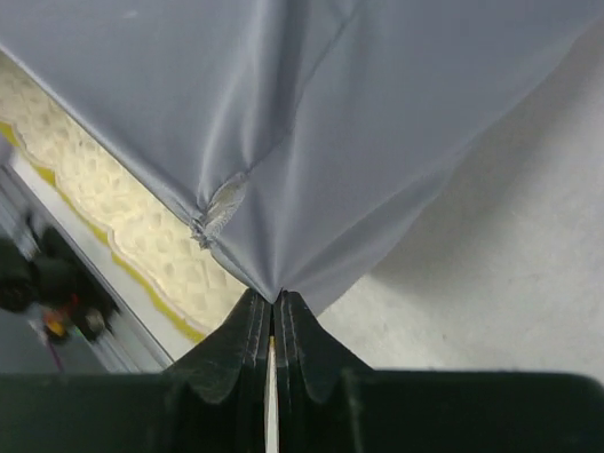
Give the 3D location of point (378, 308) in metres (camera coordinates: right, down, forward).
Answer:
(0.066, 0.072, 0.398)

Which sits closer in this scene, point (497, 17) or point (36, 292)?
point (497, 17)

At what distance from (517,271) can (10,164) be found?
75.7 cm

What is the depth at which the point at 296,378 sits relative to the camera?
0.08 m

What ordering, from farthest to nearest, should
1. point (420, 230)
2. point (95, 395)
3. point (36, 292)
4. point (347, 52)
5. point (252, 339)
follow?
1. point (36, 292)
2. point (420, 230)
3. point (347, 52)
4. point (252, 339)
5. point (95, 395)

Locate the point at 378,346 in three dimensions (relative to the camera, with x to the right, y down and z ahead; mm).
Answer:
(66, 104, 394)

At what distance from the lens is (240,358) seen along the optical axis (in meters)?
0.09

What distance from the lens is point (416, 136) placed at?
0.26m

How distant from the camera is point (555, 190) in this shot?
1.130ft

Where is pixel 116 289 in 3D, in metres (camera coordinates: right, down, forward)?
(-0.239, 0.082, 0.563)

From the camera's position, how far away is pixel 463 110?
0.27 meters

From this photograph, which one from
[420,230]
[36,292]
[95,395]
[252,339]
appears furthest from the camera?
[36,292]

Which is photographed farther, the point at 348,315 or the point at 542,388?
the point at 348,315

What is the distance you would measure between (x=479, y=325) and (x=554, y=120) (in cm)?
16.5

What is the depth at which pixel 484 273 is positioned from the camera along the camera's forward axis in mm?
361

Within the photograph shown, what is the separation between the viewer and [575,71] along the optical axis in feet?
1.14

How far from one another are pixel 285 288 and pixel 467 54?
0.692 ft

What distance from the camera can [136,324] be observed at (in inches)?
21.20

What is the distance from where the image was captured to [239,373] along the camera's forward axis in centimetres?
7.6

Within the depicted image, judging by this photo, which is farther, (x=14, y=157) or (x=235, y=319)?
(x=14, y=157)

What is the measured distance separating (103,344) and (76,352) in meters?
0.06

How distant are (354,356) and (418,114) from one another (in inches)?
7.99

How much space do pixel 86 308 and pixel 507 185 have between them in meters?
0.52
